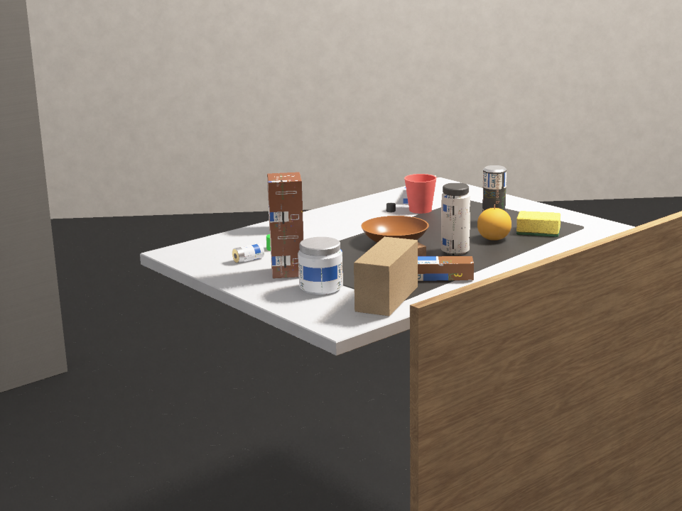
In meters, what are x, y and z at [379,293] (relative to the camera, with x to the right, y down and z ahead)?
(0.070, 0.070, 2.021)

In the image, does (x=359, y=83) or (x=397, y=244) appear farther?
(x=359, y=83)

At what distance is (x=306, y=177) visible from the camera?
6.005 m

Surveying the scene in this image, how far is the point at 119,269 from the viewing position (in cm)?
519.1

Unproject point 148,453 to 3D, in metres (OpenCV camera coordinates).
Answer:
(-0.610, 0.631, 3.499)

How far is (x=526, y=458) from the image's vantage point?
2.002 metres

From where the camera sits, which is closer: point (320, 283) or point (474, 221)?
point (320, 283)

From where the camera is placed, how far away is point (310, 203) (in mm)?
6052

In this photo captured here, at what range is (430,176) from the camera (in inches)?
105.10

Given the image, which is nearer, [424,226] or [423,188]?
[424,226]

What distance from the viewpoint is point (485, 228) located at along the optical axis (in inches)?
94.82

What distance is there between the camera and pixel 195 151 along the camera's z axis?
19.450ft

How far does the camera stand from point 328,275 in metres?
2.128

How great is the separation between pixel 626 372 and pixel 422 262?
1.485ft

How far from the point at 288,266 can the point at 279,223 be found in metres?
0.092

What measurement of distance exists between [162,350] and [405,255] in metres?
2.368

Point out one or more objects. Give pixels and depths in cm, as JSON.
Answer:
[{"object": "box", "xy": [285, 222], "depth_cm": 220.0}, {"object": "can", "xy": [494, 187], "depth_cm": 250.1}]

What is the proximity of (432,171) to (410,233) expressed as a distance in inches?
141.53
